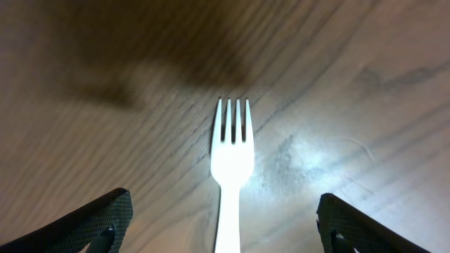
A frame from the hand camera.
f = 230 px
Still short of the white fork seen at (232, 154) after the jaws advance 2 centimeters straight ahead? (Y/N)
Y
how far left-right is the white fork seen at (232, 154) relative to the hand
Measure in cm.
right: 0.6 centimeters
